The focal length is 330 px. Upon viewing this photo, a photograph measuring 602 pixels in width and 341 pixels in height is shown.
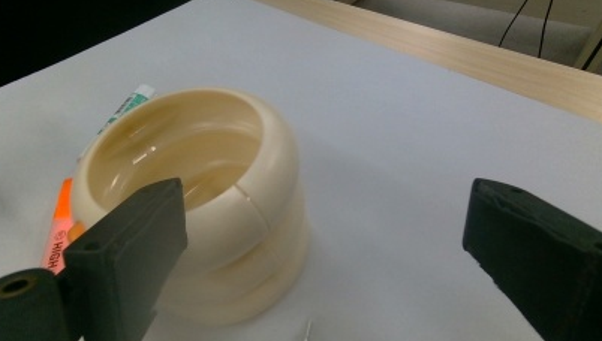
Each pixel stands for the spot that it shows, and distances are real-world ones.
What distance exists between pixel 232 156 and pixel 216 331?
10.1 cm

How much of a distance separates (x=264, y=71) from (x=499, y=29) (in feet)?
4.08

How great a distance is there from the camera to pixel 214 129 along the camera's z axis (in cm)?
18.2

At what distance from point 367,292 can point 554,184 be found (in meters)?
0.15

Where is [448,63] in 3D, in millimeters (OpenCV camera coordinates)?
(161, -117, 359)

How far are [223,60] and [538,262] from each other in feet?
1.18

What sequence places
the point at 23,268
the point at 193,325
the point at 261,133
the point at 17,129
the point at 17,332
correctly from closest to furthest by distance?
the point at 17,332
the point at 261,133
the point at 193,325
the point at 23,268
the point at 17,129

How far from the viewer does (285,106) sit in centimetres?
30.3

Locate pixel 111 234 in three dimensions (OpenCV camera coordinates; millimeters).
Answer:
(-39, 13, 66)

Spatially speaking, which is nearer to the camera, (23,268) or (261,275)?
(261,275)

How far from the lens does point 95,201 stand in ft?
0.41

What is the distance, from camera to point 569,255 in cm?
6.4

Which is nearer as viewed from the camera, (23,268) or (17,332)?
(17,332)

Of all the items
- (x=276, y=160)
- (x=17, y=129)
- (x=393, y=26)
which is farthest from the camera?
(x=393, y=26)

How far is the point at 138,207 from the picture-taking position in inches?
3.05

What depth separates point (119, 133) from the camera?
15.7 cm

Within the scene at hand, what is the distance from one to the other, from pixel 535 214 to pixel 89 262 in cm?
9.3

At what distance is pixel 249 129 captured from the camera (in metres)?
0.17

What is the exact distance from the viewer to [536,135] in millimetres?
252

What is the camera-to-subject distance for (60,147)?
0.30m

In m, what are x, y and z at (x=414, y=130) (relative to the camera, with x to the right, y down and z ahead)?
(0.092, -0.032, 0.267)

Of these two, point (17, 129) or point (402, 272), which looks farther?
point (17, 129)

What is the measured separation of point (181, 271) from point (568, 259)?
4.60 inches
